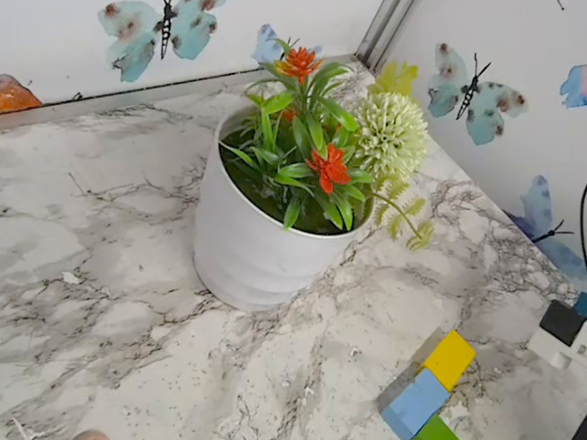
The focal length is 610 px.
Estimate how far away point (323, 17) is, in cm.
80.3
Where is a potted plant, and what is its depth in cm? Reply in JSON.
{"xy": [316, 152], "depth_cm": 39.7}
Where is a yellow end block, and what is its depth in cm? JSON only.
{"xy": [455, 353], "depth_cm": 55.1}
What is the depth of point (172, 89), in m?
0.650
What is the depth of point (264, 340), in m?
0.485
